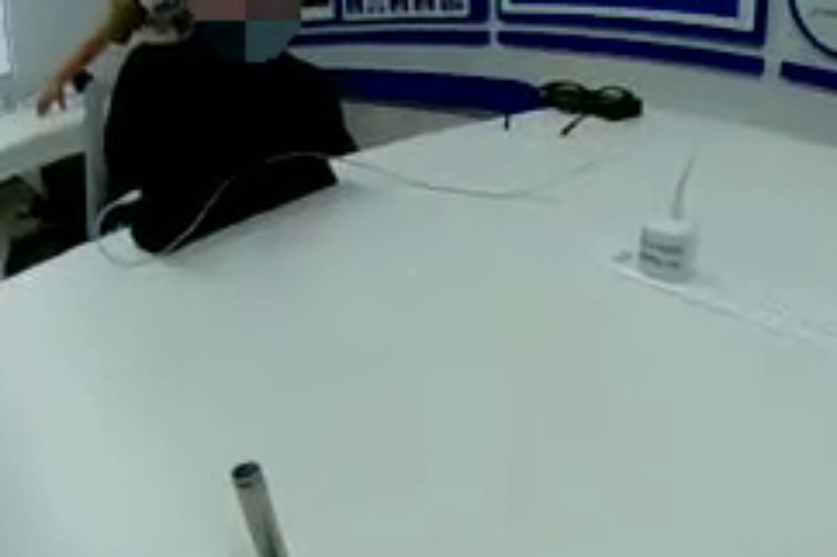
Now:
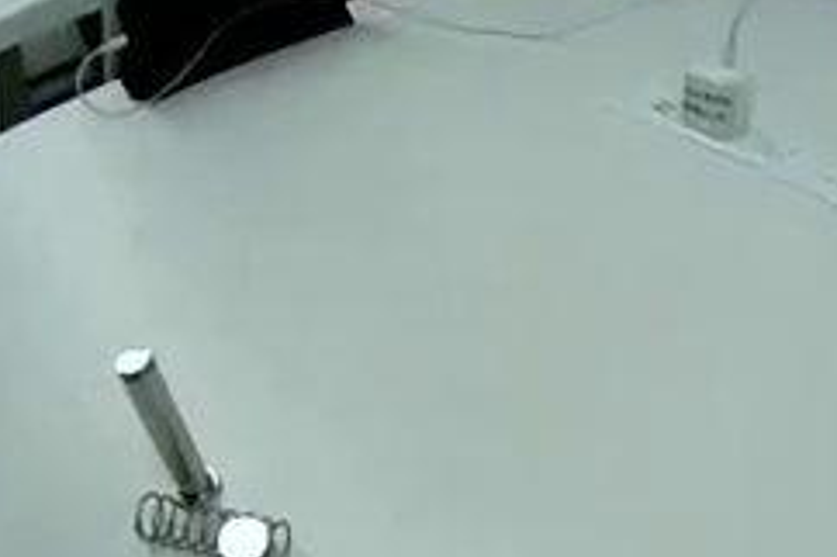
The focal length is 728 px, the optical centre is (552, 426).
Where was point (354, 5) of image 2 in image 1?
[336, 165]
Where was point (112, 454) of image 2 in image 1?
[194, 551]
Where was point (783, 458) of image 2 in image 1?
[748, 529]
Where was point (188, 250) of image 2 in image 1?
[232, 388]
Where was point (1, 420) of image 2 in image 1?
[80, 527]
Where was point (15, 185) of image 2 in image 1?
[46, 319]
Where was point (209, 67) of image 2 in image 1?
[213, 223]
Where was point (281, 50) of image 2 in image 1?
[277, 208]
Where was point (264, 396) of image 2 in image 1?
[327, 506]
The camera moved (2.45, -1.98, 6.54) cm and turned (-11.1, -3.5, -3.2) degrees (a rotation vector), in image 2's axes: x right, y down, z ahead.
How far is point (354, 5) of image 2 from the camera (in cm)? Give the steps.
Match in image 1: (336, 165)
Lens distortion: too large to triangulate
Depth: about 68.4 cm
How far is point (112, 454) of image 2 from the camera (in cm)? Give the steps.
Match in image 1: (194, 551)
Lens distortion: too large to triangulate
Depth: about 23.0 cm
